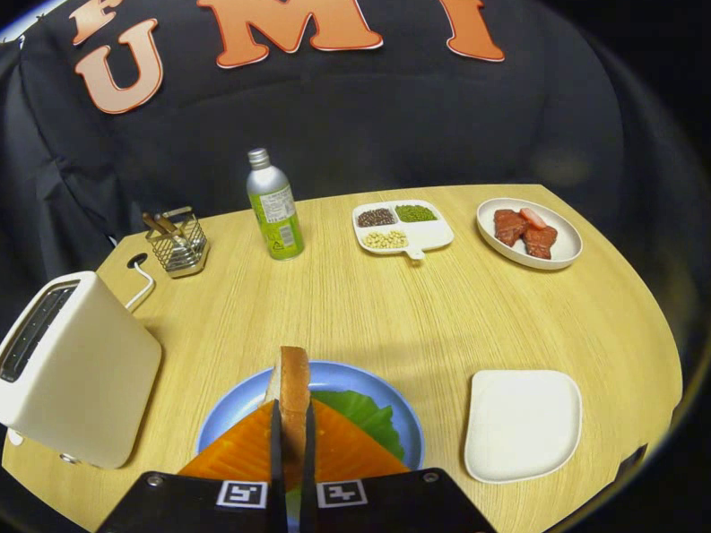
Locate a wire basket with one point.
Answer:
(177, 243)

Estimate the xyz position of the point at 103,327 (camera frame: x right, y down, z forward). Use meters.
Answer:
(-0.237, 0.065, 0.198)

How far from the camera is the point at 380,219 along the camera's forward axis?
1.747 ft

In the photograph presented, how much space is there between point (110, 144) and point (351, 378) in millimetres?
921

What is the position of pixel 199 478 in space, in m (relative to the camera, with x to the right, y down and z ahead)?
(-0.040, 0.070, 0.053)

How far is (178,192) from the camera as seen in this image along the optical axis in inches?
27.75

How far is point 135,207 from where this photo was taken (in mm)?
735

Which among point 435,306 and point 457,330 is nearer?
point 457,330

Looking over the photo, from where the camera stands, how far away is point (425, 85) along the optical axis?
0.533 meters

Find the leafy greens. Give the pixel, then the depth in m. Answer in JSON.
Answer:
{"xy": [366, 414], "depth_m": 0.227}

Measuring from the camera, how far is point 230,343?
1.080 feet

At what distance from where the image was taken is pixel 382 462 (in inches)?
3.20

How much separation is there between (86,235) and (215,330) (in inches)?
30.63

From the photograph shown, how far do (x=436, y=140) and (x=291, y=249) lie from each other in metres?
0.475

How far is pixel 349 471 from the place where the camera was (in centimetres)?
7.5

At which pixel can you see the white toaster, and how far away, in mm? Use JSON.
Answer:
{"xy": [76, 372], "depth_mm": 148}

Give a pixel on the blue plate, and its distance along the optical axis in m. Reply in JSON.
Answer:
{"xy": [339, 373], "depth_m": 0.264}

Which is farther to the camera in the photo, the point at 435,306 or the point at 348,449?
the point at 435,306

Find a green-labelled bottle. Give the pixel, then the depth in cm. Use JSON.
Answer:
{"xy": [274, 206], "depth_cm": 40.2}

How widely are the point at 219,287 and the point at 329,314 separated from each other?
0.192m

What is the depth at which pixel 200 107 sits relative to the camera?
1.744ft

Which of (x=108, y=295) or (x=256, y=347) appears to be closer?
(x=108, y=295)
